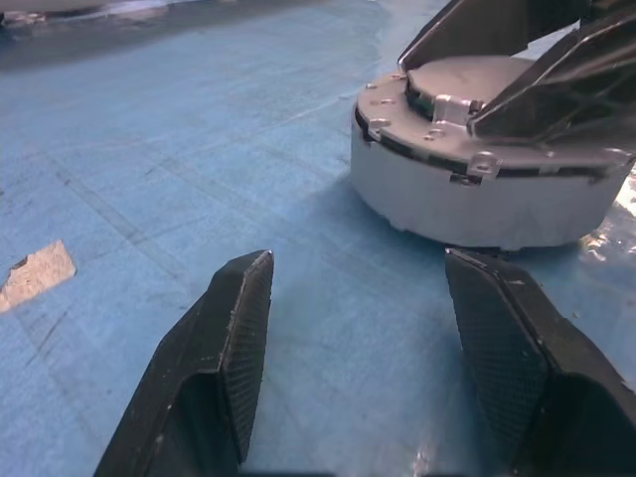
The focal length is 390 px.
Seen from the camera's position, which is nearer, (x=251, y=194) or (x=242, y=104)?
(x=251, y=194)

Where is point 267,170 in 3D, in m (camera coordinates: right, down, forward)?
(-0.023, -0.033, 0.181)

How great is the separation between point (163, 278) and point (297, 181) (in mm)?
72

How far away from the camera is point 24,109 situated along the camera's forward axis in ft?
0.872

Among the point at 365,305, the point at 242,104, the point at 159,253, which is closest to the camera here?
the point at 365,305

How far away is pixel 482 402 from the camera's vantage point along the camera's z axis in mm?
84

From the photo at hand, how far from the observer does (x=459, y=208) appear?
110mm

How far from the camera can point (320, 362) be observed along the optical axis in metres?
0.101

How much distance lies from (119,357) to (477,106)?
0.395 feet

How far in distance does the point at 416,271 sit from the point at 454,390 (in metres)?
0.042

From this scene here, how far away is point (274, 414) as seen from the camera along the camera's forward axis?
0.091 metres

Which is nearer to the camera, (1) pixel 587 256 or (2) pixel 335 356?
(2) pixel 335 356

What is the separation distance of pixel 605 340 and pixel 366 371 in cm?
6.4

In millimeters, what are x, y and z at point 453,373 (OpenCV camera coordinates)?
(34, 33, 97)

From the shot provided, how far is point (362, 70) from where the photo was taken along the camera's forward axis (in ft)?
0.978

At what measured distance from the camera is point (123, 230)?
0.150 metres

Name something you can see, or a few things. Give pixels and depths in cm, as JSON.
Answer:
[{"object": "motor housing", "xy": [478, 198], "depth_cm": 10.6}]

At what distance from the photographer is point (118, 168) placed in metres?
0.190
